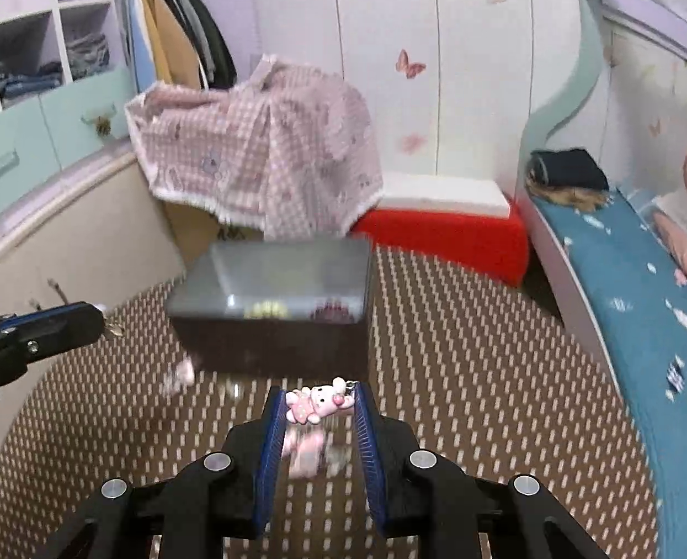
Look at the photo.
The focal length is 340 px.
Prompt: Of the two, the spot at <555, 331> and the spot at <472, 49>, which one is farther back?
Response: the spot at <472, 49>

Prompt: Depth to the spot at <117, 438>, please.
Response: 203 mm

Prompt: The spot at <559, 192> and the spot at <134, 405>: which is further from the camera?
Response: the spot at <559, 192>

